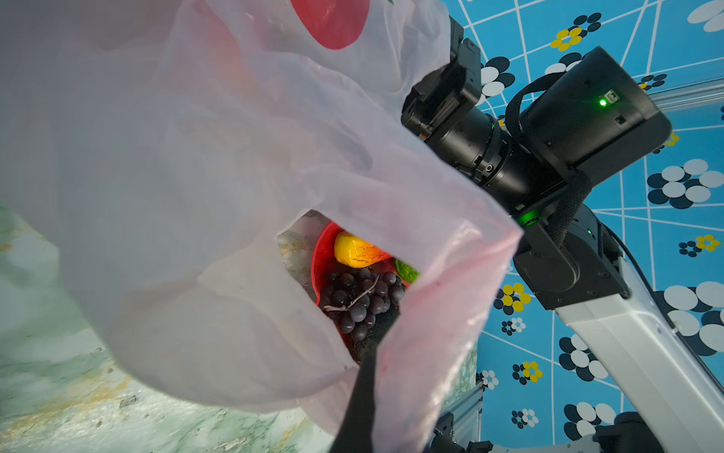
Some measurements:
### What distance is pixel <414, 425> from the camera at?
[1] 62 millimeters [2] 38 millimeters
[1] 62 millimeters

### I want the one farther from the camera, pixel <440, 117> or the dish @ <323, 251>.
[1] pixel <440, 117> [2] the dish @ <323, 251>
[2] the dish @ <323, 251>

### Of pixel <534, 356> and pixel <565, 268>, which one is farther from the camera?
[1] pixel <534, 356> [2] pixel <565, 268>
[1] pixel <534, 356>

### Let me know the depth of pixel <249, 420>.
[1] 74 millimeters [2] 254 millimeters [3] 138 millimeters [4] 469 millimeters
[2] 254 millimeters

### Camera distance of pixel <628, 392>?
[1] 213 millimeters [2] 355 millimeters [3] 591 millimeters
[1] 213 millimeters

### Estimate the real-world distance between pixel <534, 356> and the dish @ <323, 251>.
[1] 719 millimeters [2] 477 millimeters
[1] 719 millimeters

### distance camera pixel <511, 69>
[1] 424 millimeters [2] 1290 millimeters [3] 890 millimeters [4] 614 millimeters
[4] 614 millimeters

